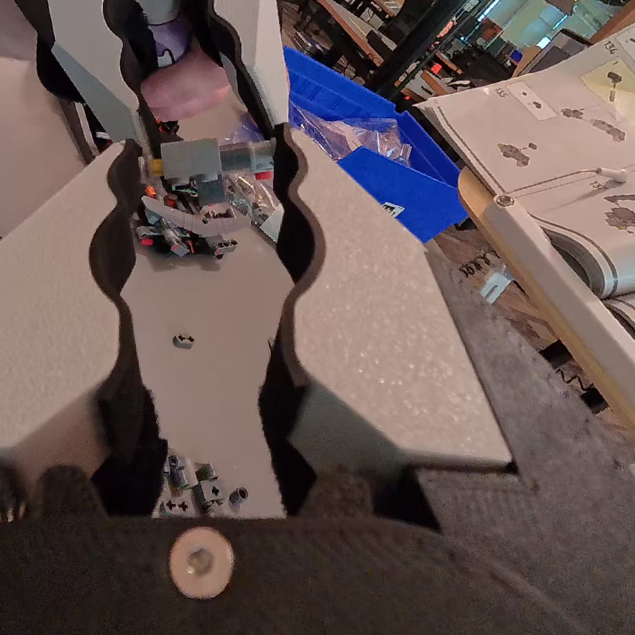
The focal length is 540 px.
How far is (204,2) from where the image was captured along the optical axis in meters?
0.167

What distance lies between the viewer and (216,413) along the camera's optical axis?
0.349m

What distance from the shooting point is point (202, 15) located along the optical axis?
173 mm

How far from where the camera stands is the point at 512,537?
0.067 meters

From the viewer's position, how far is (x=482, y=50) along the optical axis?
4.117m

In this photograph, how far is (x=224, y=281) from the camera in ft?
1.412

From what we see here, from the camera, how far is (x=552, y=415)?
7.9 cm

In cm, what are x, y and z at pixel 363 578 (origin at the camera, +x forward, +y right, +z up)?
(5.7, 0.3, -2.2)

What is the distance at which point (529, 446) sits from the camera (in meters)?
0.075

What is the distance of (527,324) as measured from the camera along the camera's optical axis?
3.592 m

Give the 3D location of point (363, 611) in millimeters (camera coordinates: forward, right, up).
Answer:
(56, 2, -24)
